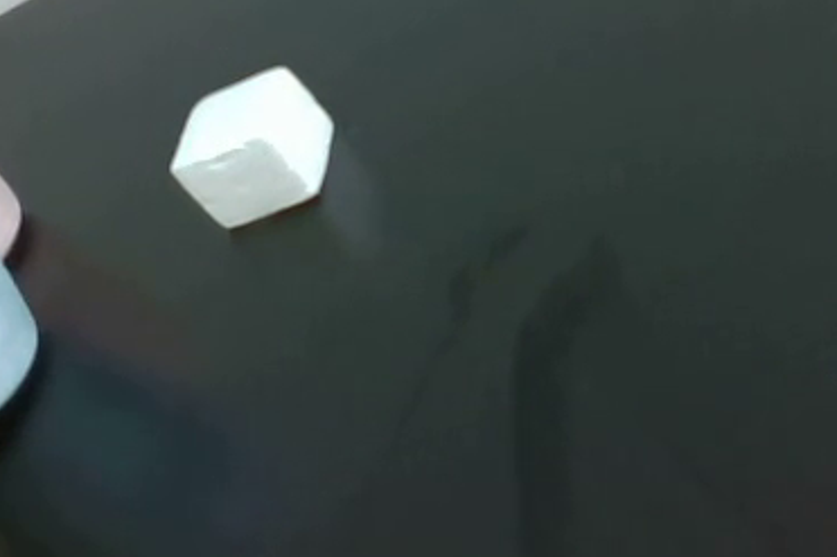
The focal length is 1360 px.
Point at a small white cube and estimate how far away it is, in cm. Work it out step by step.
Location: (253, 147)
Edge pixels: (179, 180), (329, 117)
Apparent size = sqrt((329 - 179)**2 + (180 - 117)**2) = 163 px
Real size ~ 4.9 cm
Distance = focal length * real size / apparent size = 1360 * 4.9 / 163 = 40.9 cm
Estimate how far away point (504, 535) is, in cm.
27.8
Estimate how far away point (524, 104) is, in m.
0.374
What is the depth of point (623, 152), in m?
0.339
